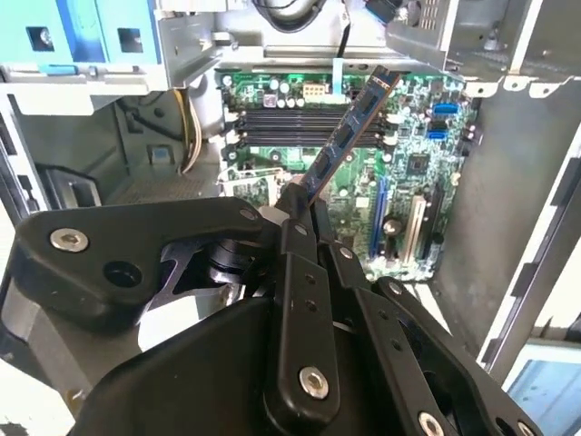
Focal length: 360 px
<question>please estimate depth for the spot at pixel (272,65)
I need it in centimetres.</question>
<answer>It's about 33.1 cm away.</answer>
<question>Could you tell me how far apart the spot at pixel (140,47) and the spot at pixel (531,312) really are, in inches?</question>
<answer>Just about 12.2 in.</answer>
